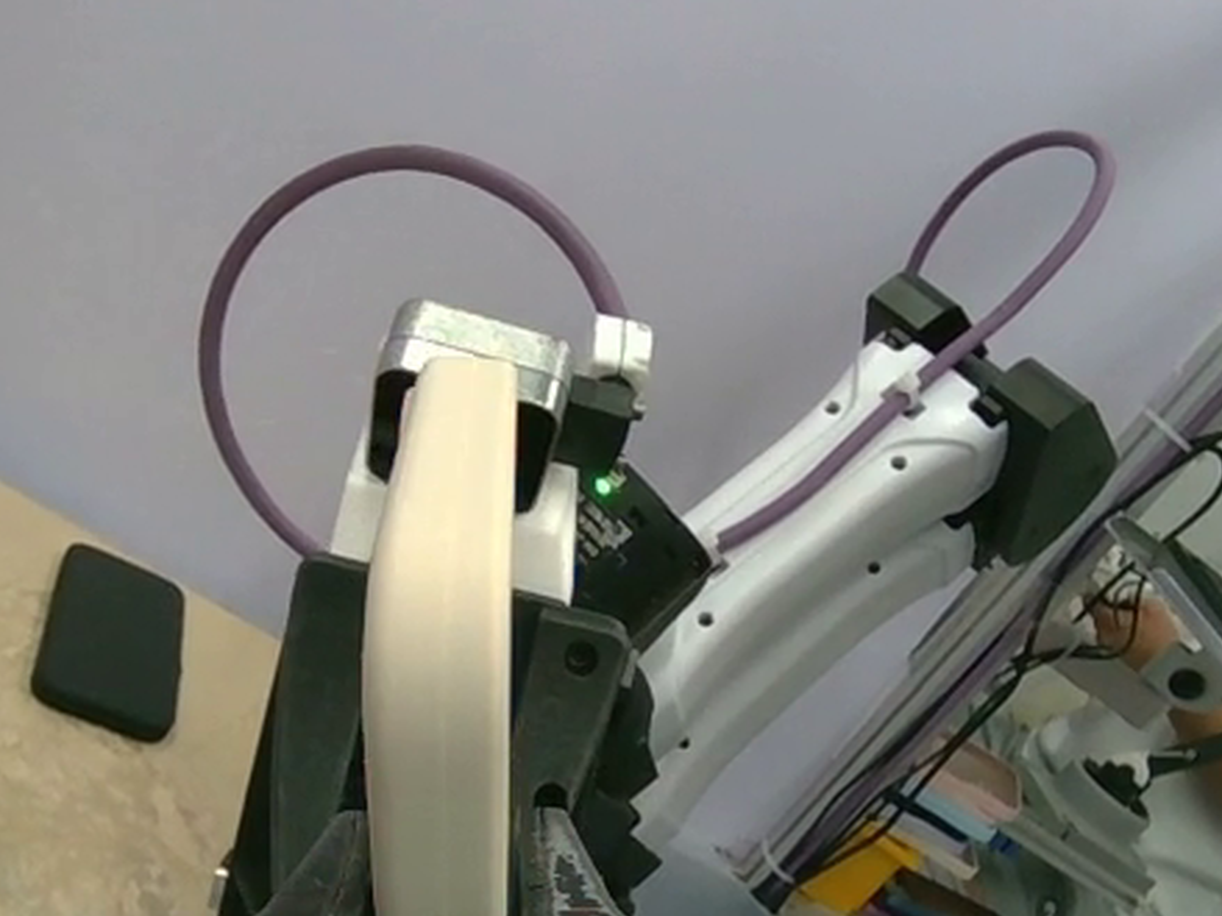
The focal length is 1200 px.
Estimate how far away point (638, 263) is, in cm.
71.1
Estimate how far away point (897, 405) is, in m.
0.445
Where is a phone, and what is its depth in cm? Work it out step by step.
Pixel: (118, 608)
Edge pixels: (45, 621), (178, 662)
Span in pixels = sqrt((178 - 45)^2 + (662 - 621)^2) = 139 px
Real span ≈ 7.3 cm
Depth = focal length * real span / span in pixels = 1200 * 7.3 / 139 = 63.0 cm
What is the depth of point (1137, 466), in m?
0.738
